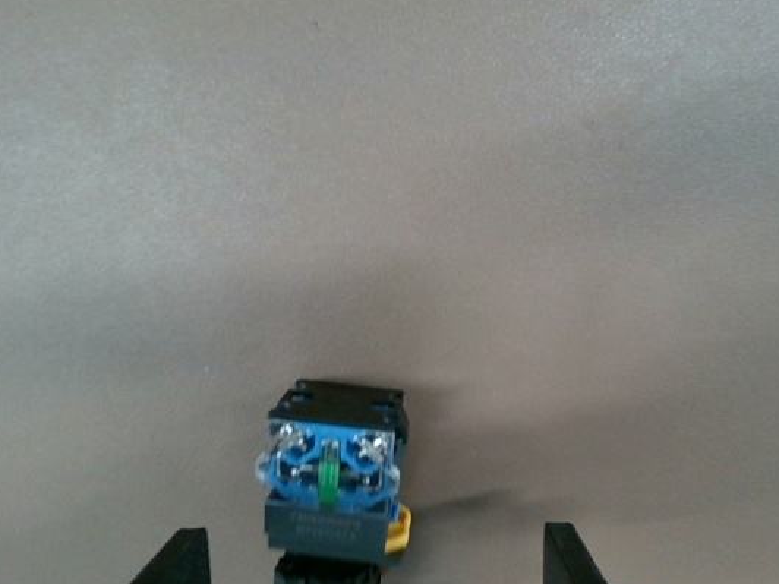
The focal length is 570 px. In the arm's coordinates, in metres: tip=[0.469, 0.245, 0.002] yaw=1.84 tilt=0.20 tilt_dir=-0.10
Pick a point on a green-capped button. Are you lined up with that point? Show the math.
Green-capped button: pixel (331, 511)
Spot straight below the gripper: (380, 538)
Gap right in the image ~ -0.008 m
Gap up in the image ~ 0.022 m
Image right, in the arm's axes = (cos(yaw), sin(yaw)) = (cos(1.84), sin(1.84)) = (-0.266, 0.964)
Image up, in the arm's axes = (-sin(yaw), cos(yaw)) = (-0.964, -0.266)
Move = gap right * image right + gap up * image up = -0.008 * (-0.266, 0.964) + 0.022 * (-0.964, -0.266) = (-0.019, -0.014) m
Goal = tip + move = (0.469, 0.245) + (-0.019, -0.014) = (0.450, 0.231) m
Length of the move = sqrt((-0.019)**2 + (-0.014)**2) = 0.024 m
Lined up (within 0.02 m)? 0.024 >= 0.02, so no
